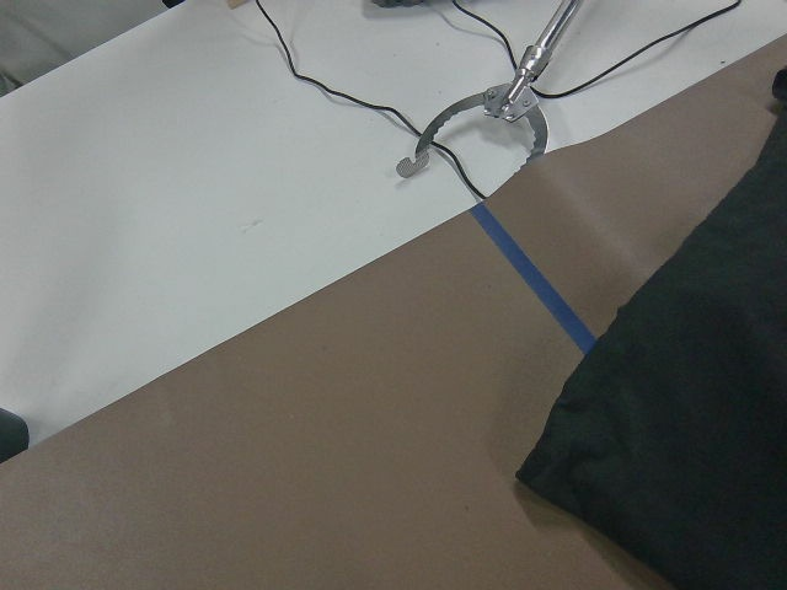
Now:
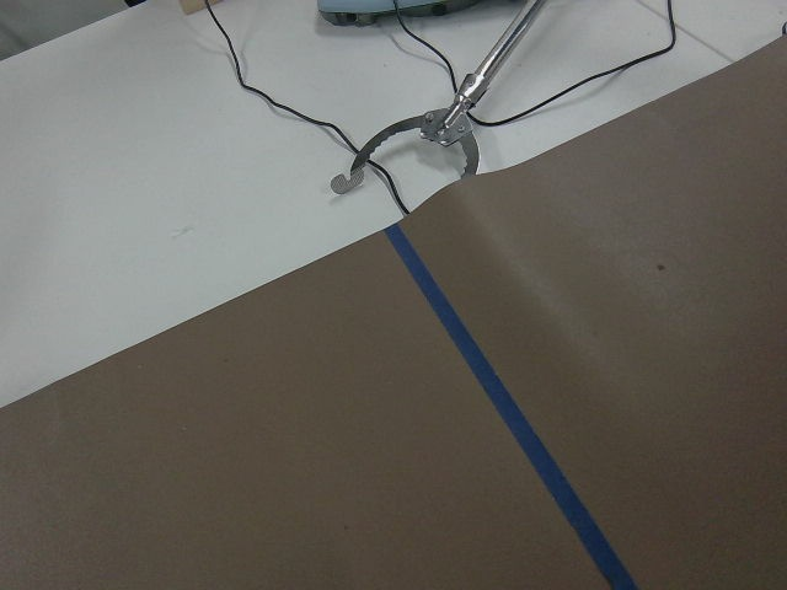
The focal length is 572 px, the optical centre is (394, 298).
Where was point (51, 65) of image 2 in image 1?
[104, 69]
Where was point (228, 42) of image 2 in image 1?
[277, 33]
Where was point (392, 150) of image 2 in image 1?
[454, 130]
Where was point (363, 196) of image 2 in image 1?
[430, 177]
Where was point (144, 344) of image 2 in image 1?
[242, 337]
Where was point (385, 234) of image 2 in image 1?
[471, 214]
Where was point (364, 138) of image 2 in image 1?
[426, 119]
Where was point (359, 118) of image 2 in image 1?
[417, 100]
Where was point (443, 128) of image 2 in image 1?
[507, 103]
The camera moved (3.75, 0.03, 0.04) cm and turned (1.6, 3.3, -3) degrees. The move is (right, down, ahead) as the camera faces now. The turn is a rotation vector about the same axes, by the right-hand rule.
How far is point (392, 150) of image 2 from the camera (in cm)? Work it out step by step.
Match in image 1: (454, 130)
Lens distortion: small
Without the rotation = (454, 130) rotated by (-1.6, -3.3, 3) degrees = (429, 150)
Parallax in x = 429 - 392 = 37 px
Pixels from centre = 429 - 394 = 35 px
Depth = (focal length * move right - pixels from centre * move ahead) / parallax = (572 * 3.75 - 35 * 0.04) / 37 = (2145 - 1.4) / 37 = 2143.6 / 37 = 57.9 cm
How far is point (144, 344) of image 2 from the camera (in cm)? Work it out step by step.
Match in image 1: (242, 337)
Lens distortion: small
Without the rotation = (242, 337) rotated by (-1.6, -3.3, 3) degrees = (203, 345)
Parallax in x = 203 - 144 = 59 px
Pixels from centre = 203 - 394 = -191 px
Depth = (focal length * move right - pixels from centre * move ahead) / parallax = (572 * 3.75 - (-191) * 0.04) / 59 = (2145 - (-7.64)) / 59 = 2152.64 / 59 = 36.5 cm
